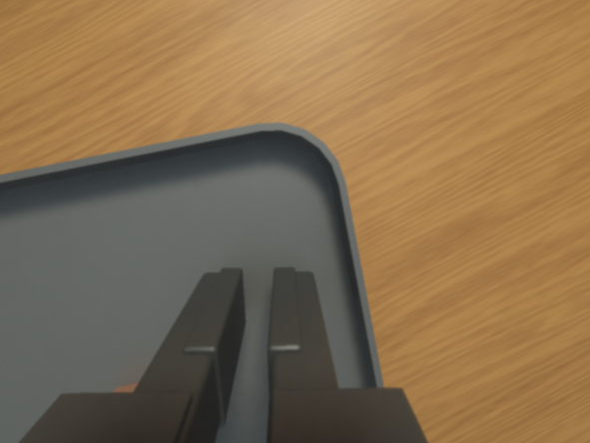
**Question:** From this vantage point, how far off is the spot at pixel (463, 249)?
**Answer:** 11.8 centimeters

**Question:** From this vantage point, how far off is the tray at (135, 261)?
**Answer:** 10.5 centimeters

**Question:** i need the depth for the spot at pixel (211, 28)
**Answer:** 10.3 centimeters

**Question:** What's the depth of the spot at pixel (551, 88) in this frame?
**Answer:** 11.5 centimeters

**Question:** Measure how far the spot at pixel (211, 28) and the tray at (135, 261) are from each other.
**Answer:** 9.7 centimeters

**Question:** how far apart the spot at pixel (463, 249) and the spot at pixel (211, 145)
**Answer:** 11.4 centimeters

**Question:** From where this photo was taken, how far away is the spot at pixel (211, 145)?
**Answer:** 9.8 centimeters

